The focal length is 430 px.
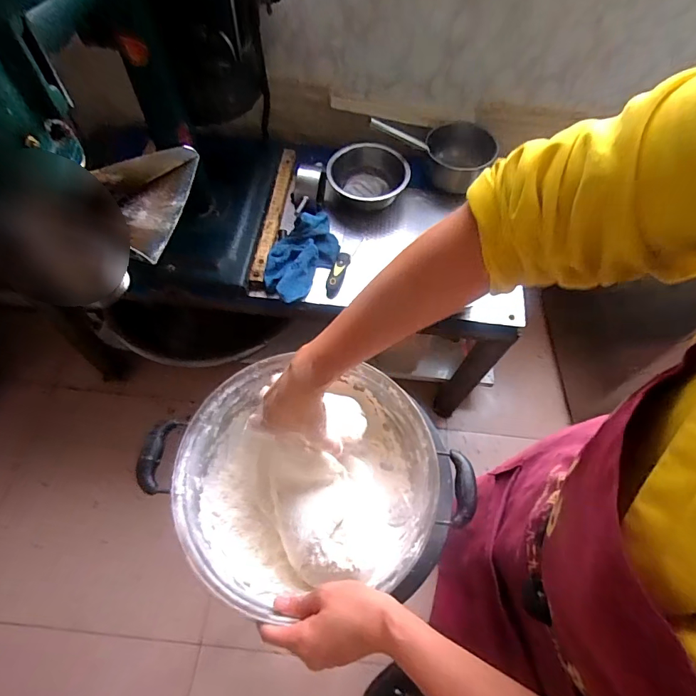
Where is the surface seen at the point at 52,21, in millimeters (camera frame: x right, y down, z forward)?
(-452, -498, 662)

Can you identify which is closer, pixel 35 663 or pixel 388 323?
pixel 388 323

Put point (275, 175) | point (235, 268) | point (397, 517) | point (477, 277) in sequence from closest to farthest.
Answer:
point (477, 277) → point (397, 517) → point (235, 268) → point (275, 175)

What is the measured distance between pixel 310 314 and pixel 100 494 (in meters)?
0.774

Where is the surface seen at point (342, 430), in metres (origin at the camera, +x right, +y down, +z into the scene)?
(-0.006, 0.094, 0.494)

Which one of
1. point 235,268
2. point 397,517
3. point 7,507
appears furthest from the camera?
point 7,507

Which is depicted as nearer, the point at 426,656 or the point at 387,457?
the point at 426,656

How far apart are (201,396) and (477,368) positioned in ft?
2.710

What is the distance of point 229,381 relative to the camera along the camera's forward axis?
0.501m

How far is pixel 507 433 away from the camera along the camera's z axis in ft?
4.276

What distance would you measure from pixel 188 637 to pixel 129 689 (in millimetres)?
211

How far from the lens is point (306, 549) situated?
1.420 feet

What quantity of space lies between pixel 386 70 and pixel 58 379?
1227 mm

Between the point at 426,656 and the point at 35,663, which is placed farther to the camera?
the point at 35,663

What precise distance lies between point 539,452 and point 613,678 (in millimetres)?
316

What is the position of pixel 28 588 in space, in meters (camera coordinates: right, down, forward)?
(-0.774, 0.582, 1.051)

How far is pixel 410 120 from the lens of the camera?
111.4cm

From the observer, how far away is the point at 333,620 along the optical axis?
1.203ft

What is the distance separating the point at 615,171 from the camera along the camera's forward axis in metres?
0.209

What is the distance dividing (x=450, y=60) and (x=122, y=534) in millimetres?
1405

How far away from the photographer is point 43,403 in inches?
49.51

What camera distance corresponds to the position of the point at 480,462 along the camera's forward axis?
1222 millimetres

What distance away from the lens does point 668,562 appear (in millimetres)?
177
